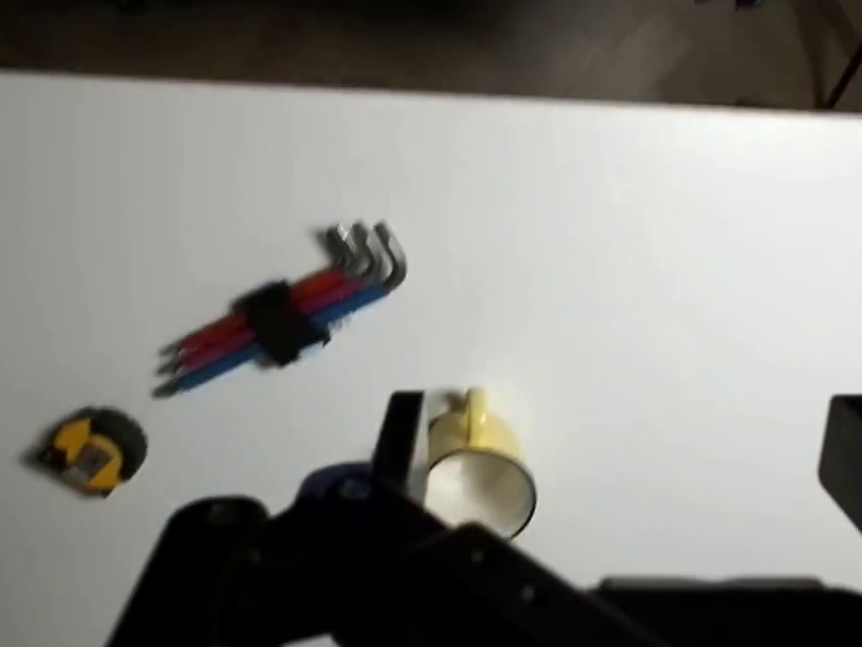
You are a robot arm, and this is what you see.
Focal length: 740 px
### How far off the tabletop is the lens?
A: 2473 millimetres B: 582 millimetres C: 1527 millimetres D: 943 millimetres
B

